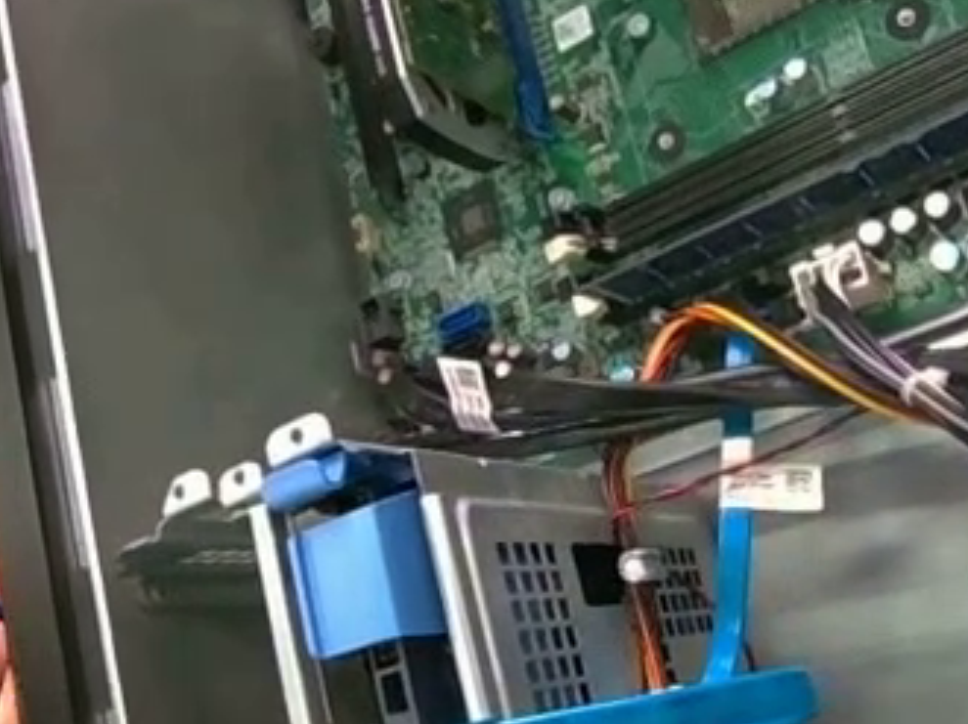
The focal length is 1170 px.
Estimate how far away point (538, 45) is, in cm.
38.1
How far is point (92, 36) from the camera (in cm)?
31.6
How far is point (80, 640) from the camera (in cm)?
25.4
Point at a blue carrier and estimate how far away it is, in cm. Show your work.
Pixel: (376, 640)
Opposite edges: (357, 509), (377, 645)
Apparent size = √((377 − 357)² + (645 − 509)²) = 137 px
Physical size ≈ 2.7 cm
Distance from the camera = focal length × physical size ÷ apparent size = 1170 × 2.7 ÷ 137 = 23.1 cm
